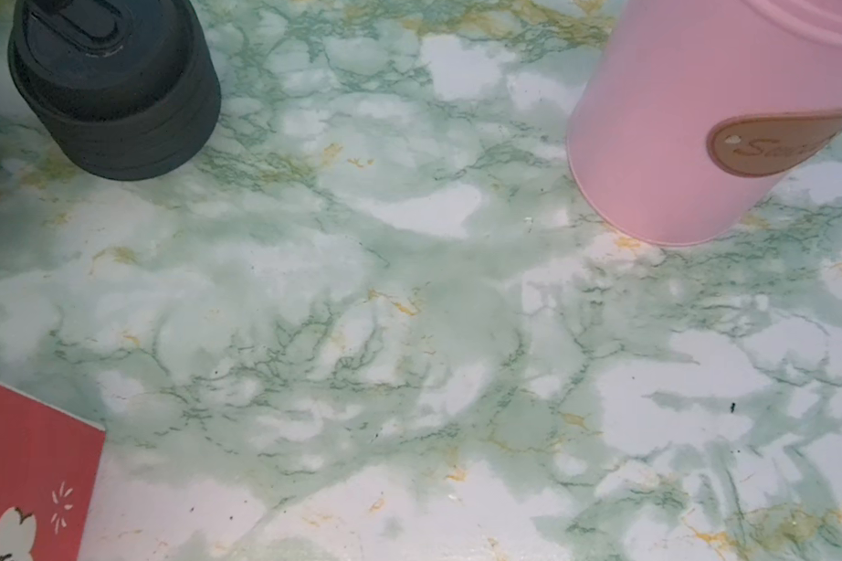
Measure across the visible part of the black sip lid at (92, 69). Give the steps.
Real size ≈ 8.7 cm
Endpoints: (19, 91), (204, 38)
Size in the image = √((204 - 19)² + (91 - 38)²) = 192 px
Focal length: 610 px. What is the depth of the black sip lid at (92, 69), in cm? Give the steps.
Depth = focal length × real size / size in the image = 610 × 8.7 / 192 = 27.6 cm
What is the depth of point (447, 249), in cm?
31.4
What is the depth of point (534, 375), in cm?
29.7
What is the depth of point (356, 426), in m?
0.29
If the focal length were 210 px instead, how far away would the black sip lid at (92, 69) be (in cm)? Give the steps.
Depth = focal length × real size / size in the image = 210 × 8.7 / 192 = 9.5 cm
